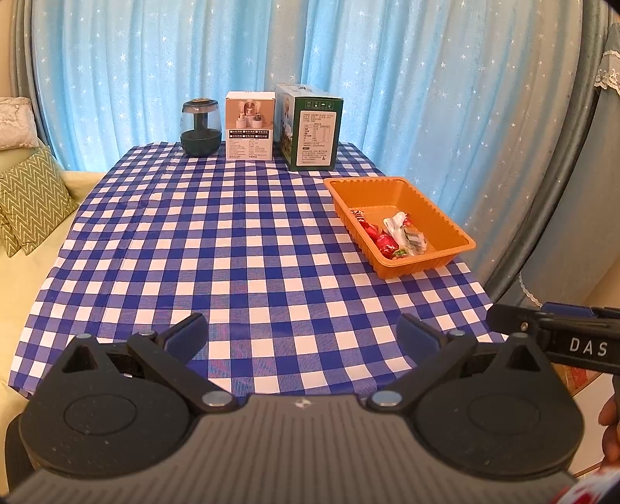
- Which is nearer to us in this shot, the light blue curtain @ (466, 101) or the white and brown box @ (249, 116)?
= white and brown box
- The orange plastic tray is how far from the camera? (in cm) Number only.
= 63.4
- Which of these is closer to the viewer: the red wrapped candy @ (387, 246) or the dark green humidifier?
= red wrapped candy
